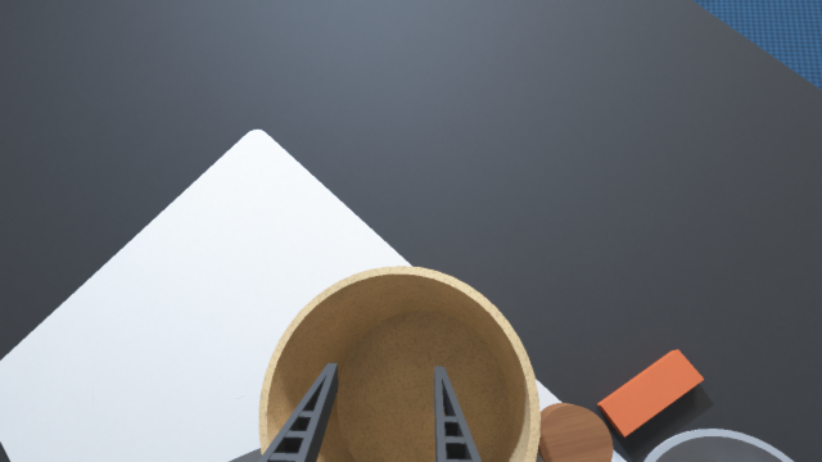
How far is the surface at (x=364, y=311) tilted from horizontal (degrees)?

87 degrees

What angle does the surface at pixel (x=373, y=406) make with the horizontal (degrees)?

0 degrees

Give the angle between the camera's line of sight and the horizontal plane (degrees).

69 degrees

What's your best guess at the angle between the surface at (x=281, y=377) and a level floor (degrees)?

90 degrees

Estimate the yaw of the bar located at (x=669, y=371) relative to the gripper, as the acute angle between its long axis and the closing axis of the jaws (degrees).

35 degrees

